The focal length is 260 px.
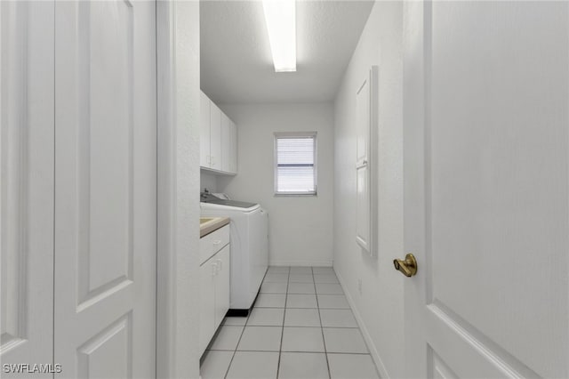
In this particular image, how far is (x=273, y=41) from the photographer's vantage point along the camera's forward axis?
7.48 ft

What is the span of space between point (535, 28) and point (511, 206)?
11.1 inches

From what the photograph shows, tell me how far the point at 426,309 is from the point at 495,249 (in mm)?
323

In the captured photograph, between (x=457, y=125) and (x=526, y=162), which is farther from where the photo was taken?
(x=457, y=125)

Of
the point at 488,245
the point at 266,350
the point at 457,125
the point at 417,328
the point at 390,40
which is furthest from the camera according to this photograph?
the point at 266,350

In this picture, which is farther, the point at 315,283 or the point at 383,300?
the point at 315,283

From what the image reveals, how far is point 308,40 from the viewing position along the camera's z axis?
2322 mm

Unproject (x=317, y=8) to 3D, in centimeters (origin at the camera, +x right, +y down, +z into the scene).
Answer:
(24, -131, 192)

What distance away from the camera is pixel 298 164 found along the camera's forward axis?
13.6ft

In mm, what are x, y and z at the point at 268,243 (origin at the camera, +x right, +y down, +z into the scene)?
(-243, 795, 3906)

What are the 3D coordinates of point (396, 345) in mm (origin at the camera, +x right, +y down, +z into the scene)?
(584, 810, 1371)

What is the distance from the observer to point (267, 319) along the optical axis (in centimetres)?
234

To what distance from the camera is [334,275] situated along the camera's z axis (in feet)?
11.8

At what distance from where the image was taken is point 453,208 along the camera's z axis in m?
0.60

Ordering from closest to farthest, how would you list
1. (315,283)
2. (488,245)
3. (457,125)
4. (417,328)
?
(488,245) → (457,125) → (417,328) → (315,283)

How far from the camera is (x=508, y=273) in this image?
46cm

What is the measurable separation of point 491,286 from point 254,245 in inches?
93.4

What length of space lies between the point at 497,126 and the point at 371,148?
133cm

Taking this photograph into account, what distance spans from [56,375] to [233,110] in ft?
12.6

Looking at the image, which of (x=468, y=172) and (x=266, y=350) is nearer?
(x=468, y=172)

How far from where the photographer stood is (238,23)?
6.82 feet

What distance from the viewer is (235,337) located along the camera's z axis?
206 cm

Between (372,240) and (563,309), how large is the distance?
55.2 inches
